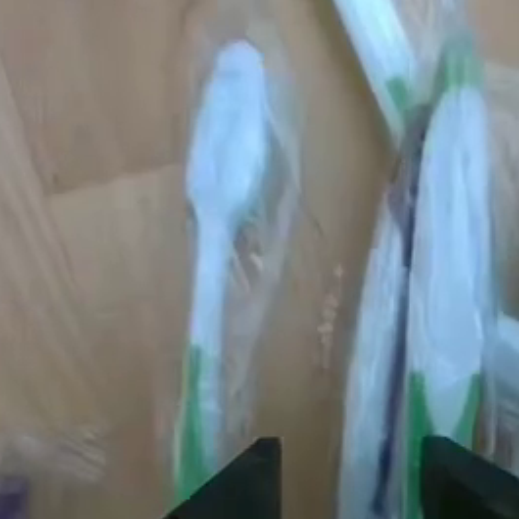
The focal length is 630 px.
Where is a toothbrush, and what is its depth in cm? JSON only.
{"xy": [230, 151], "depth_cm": 12.0}
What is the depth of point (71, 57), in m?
0.117
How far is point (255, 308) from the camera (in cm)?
12.3
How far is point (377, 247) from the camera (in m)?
0.120
